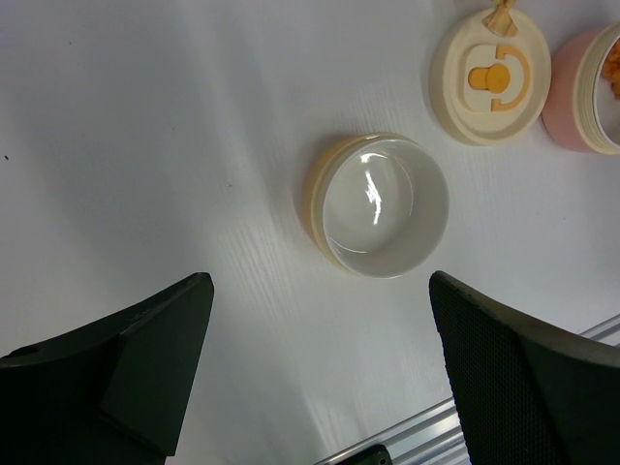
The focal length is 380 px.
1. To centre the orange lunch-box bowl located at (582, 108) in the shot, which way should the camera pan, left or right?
Right
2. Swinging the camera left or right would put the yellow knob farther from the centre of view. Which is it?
Left
